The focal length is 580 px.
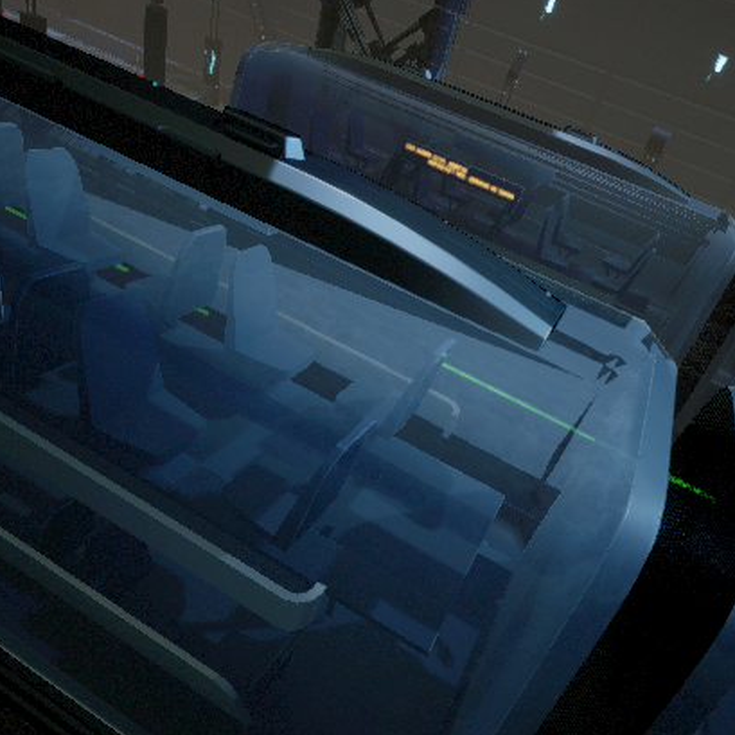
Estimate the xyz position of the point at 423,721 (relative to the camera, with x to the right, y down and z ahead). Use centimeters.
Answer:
(46, 287, 450)

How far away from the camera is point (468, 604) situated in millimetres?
5432

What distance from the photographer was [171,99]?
11.0ft

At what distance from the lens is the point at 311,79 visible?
11044 millimetres

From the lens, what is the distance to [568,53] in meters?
22.4

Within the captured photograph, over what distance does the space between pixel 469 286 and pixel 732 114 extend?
78.2ft

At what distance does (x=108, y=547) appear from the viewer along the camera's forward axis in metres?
4.27

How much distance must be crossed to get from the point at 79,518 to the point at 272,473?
83.9 inches

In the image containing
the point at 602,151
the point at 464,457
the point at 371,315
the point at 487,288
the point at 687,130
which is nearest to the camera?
the point at 487,288

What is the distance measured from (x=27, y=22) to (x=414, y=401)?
19.8 m

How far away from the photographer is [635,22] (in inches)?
817

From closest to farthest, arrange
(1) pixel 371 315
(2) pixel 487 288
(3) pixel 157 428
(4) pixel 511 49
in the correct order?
(2) pixel 487 288 → (3) pixel 157 428 → (1) pixel 371 315 → (4) pixel 511 49

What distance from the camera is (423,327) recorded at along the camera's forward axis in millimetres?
9286

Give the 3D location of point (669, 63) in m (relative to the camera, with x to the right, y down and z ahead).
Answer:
(11.18, -11.14, 20.68)

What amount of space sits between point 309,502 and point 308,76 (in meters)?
10.1

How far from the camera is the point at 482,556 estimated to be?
511 cm

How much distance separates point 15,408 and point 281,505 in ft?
14.9

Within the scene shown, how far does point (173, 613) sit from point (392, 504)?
6.33ft

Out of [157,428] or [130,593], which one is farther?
[130,593]

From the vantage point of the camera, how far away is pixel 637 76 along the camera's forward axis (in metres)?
21.3

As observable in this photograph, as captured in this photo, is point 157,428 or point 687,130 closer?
point 157,428

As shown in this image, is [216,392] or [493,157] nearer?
[216,392]

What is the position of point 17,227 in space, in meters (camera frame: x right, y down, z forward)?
(-8.31, -3.31, 14.88)
